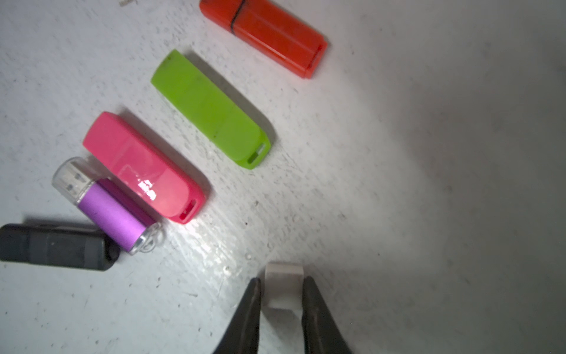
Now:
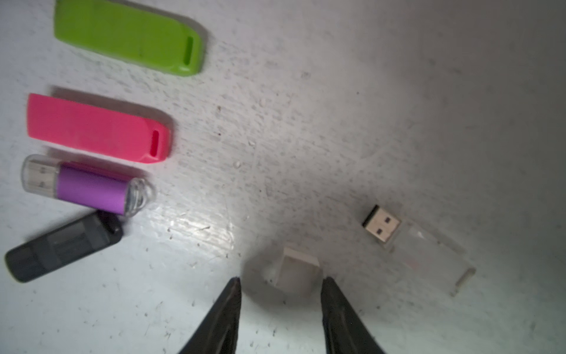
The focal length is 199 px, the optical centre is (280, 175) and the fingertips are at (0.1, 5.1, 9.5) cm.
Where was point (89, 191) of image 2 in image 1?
[109, 216]
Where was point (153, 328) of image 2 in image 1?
out of view
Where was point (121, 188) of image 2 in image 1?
[139, 229]
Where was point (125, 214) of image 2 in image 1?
[130, 251]
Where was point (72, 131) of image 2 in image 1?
[122, 160]
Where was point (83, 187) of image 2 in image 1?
[106, 209]
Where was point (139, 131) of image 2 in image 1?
[180, 193]
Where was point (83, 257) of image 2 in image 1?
[70, 268]
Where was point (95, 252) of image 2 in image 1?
[82, 268]
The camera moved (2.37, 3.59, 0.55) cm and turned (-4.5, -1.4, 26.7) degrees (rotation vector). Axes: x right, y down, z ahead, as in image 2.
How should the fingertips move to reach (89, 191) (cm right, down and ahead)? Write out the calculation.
Same point in image 1: (109, 216)
Lens distortion: small
Without the rotation = (109, 216) rotated by (4.5, 1.4, -26.7) degrees = (153, 268)
Shift in y = 268 - 191 = 77 px
Pixels from centre = 268 - 175 = 93 px
Depth = (focal length * move down - pixels from centre * move ahead) / shift = (199 * 3.59 - 93 * 0.55) / 77 = (714.41 - 51.15) / 77 = 663.26 / 77 = 8.6 cm
Right of the camera = (x - centre x) * depth / focal length = (89 - 280) * 8.6 / 199 = -8.3 cm
Down from the camera = (y - centre y) * depth / focal length = (191 - 175) * 8.6 / 199 = 0.7 cm
Offset = (right, down, depth) - fingertips = (-8.3, 0.7, 8.6) - (0.1, 5.1, 9.5) = (-8.4, -4.4, -0.9) cm
Would the fingertips close on that exact spot? no
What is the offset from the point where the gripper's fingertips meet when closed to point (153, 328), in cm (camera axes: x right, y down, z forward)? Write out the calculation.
Same point in image 1: out of view, so can't triangulate
Depth by eye ≈ 10.5 cm
Right of the camera ≈ -6.8 cm
Down from the camera ≈ 7.5 cm
Offset = (right, down, depth) - fingertips = (-6.8, 7.5, 10.5) - (0.1, 5.1, 9.5) = (-6.9, 2.4, 1.0) cm
Would the fingertips close on that exact spot? no
